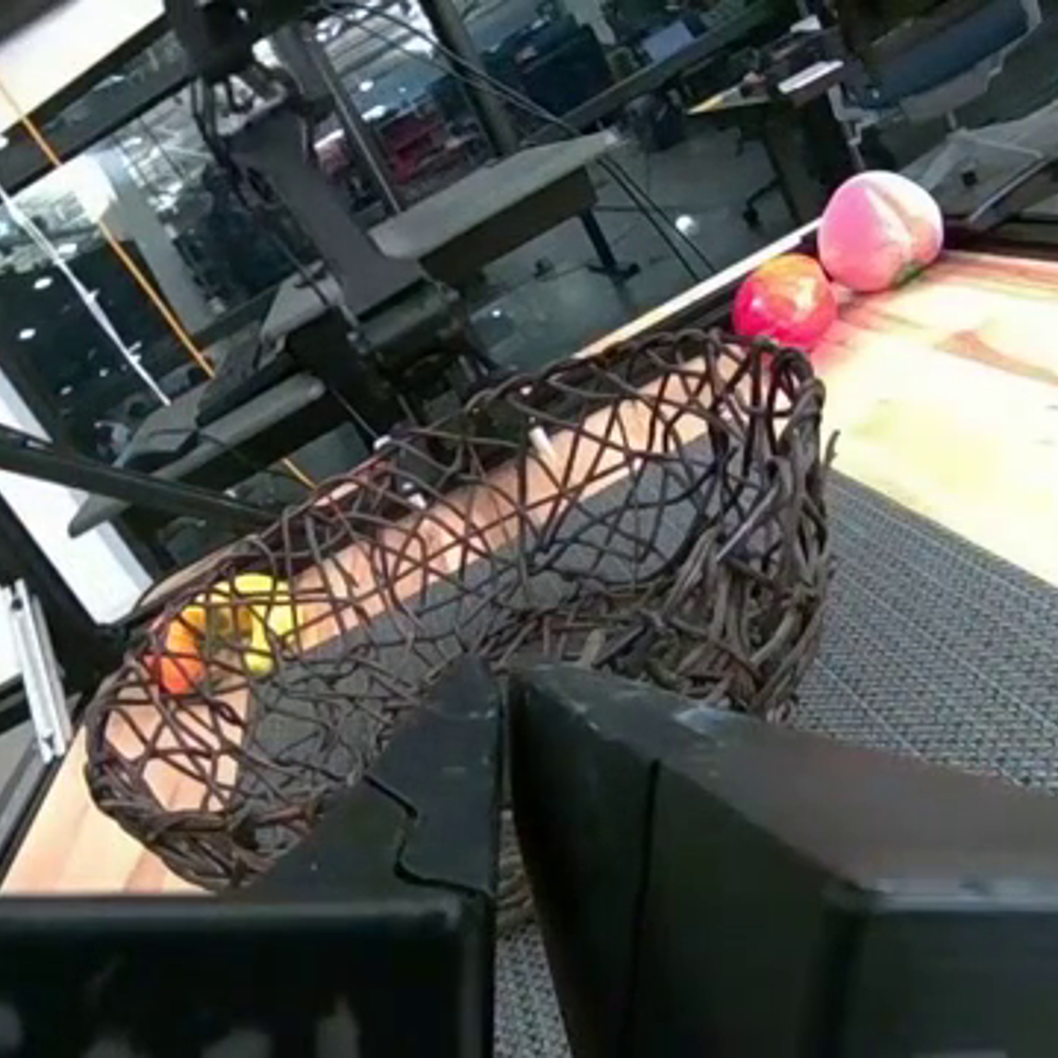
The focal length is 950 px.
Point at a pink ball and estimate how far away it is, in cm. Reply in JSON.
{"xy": [880, 230], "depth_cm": 63.9}
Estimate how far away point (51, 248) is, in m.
3.652
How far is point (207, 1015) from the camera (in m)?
0.035
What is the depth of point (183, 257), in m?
3.698
